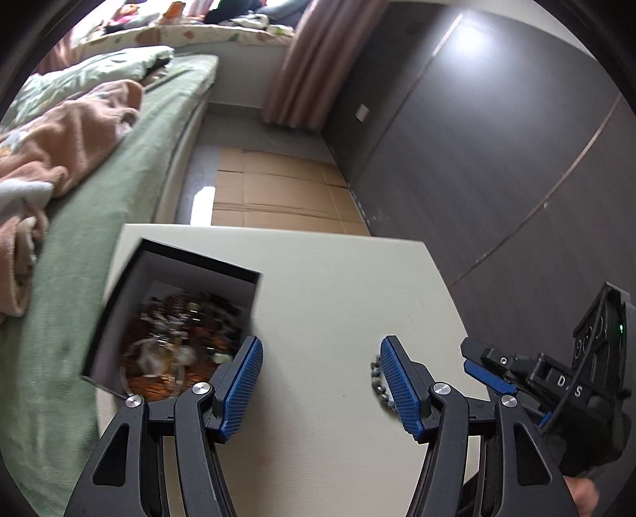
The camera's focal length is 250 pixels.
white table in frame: 1
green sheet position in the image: (x=119, y=191)
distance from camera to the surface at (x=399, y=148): 87.1 cm
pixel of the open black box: (x=119, y=302)
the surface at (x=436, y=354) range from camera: 26.5 cm
